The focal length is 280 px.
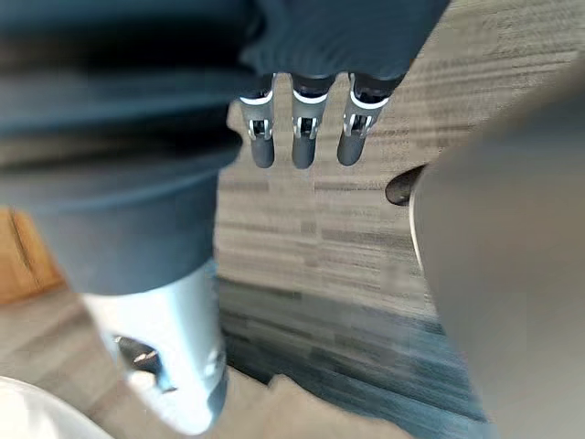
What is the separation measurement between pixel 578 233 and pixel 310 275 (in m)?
0.619

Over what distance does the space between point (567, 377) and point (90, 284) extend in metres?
0.200

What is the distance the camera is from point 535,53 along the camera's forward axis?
437mm

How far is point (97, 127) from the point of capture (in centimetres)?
5.1

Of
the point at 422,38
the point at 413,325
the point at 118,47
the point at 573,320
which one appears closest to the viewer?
the point at 118,47

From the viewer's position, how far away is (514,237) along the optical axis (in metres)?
0.160

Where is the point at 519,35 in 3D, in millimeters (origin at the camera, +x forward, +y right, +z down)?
(440, 383, -318)

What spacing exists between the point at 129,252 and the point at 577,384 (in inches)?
7.62

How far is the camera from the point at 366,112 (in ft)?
0.411

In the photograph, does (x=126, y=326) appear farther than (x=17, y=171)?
Yes

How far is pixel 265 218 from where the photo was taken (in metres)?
0.766

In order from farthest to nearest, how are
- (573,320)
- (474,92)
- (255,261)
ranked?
1. (255,261)
2. (474,92)
3. (573,320)

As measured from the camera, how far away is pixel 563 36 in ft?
1.363

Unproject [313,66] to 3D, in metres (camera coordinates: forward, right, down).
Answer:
(0.068, 0.007, -0.040)

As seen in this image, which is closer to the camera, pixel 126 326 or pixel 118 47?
pixel 118 47

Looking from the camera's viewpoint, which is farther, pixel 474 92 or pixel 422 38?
pixel 474 92

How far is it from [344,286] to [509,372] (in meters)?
0.545

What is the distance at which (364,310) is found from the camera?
0.679 meters

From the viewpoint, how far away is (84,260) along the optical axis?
66mm

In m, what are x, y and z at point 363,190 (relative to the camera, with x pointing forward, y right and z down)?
(0.614, 0.174, -0.087)

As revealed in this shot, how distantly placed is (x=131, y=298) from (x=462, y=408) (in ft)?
2.567

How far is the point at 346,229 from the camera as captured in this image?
65.4 centimetres

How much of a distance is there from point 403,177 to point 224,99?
0.554 m
